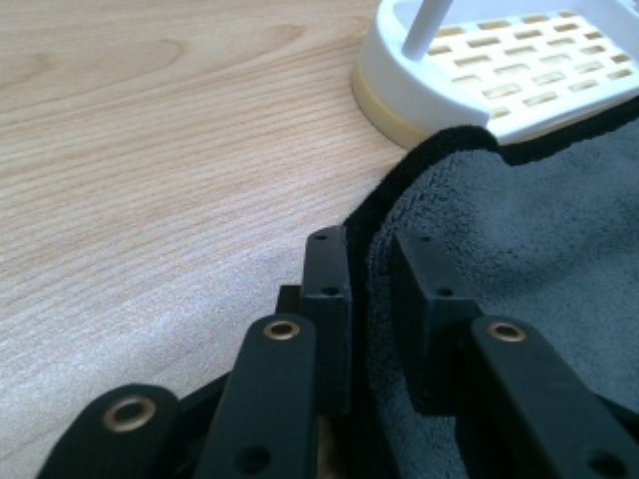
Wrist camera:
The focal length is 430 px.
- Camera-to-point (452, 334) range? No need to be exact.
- 3 inches.
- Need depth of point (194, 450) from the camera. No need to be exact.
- 2 inches, roughly.
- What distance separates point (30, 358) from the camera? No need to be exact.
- Around 4 inches.
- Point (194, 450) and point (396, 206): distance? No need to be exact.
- Looks like 3 inches.
